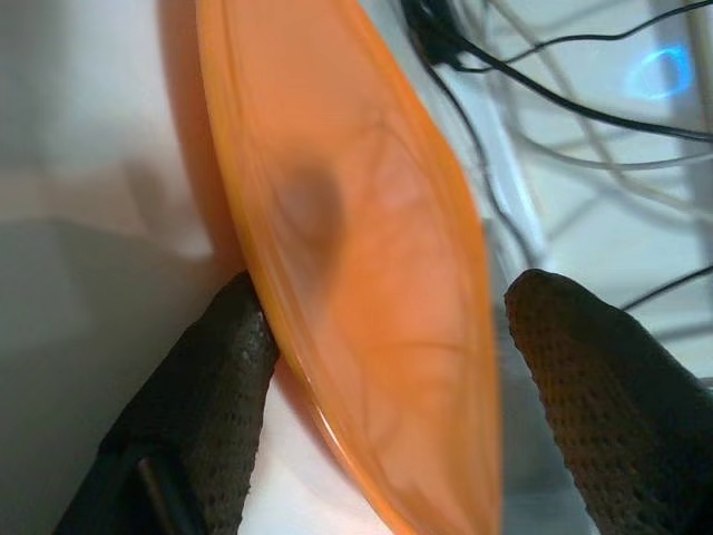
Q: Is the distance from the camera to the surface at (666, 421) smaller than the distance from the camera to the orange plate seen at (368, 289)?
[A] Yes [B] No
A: [A]
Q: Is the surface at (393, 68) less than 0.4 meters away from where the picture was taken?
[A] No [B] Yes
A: [B]
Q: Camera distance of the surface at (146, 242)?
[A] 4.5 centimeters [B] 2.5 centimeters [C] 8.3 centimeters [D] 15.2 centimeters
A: [C]
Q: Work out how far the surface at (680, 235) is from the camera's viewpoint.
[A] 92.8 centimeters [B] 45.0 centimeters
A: [B]
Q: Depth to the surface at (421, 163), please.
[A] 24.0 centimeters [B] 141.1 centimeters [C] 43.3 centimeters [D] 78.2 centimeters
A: [A]
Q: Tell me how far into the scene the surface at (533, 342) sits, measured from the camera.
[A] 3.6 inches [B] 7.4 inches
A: [A]
